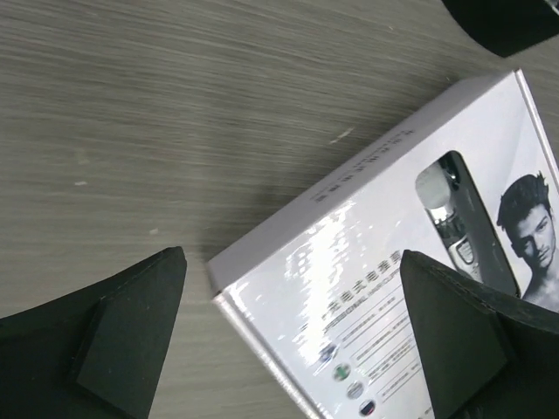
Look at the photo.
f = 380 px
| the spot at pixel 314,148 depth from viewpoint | 29.6 cm |
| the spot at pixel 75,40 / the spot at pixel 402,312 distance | 28.1 cm |
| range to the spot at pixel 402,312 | 26.6 cm |
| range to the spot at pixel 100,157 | 25.4 cm |
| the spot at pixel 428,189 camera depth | 25.9 cm |
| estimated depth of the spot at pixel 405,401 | 28.0 cm |
